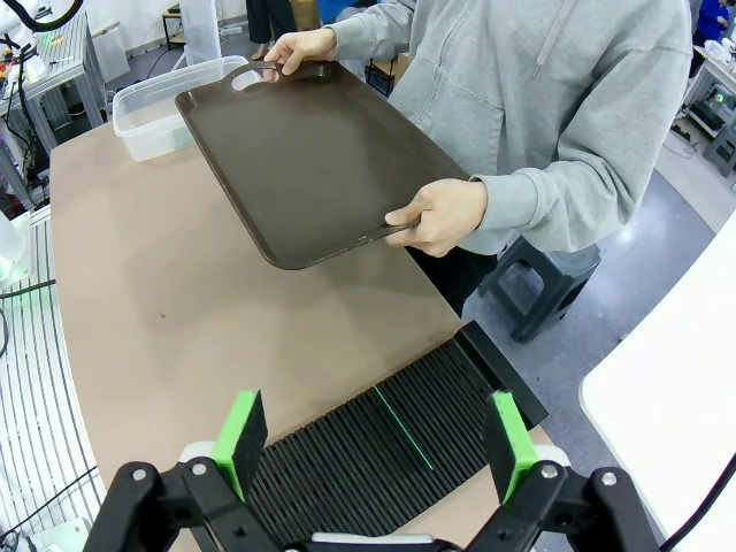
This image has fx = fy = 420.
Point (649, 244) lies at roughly 198.6 cm from the camera.
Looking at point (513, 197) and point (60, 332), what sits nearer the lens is point (513, 197).
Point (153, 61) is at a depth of 251.7 cm.
